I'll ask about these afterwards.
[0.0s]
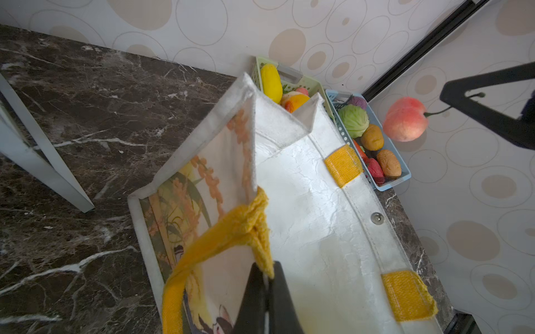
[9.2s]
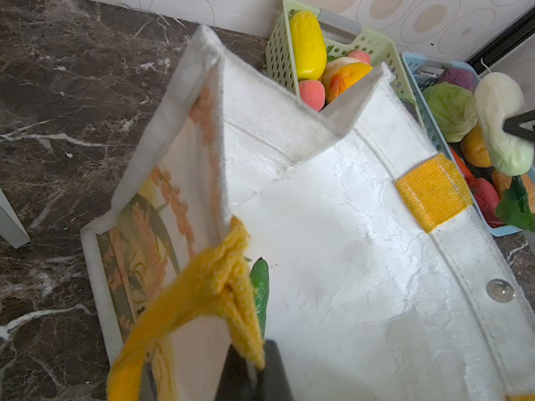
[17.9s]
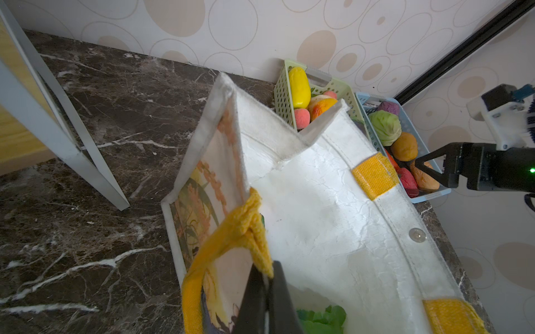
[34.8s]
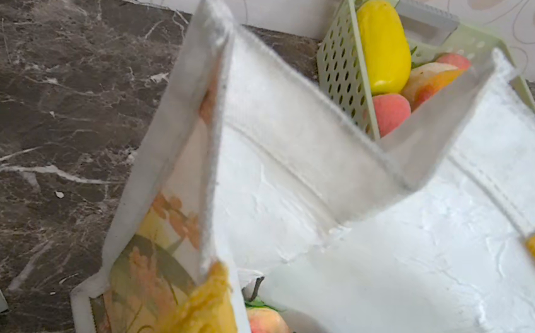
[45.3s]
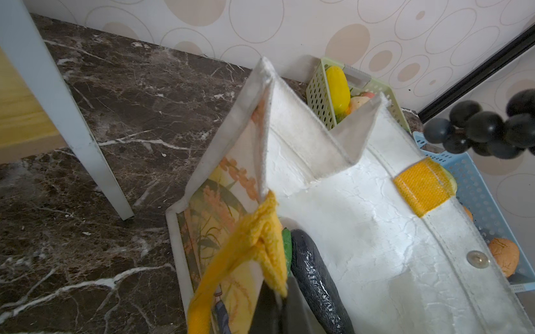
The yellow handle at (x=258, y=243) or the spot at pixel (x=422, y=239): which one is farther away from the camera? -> spot at pixel (x=422, y=239)
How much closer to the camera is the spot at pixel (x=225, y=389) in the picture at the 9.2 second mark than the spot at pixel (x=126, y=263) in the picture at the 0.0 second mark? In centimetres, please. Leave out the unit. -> 16.9
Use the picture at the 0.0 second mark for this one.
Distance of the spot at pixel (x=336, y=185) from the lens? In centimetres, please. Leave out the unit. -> 23.8
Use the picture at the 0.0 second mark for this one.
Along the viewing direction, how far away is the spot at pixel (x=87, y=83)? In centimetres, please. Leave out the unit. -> 32.0
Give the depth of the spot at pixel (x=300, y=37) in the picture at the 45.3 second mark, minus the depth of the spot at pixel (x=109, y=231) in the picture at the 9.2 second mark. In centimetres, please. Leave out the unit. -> 18.8
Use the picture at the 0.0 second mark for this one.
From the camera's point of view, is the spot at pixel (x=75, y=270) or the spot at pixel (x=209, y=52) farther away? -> spot at pixel (x=209, y=52)
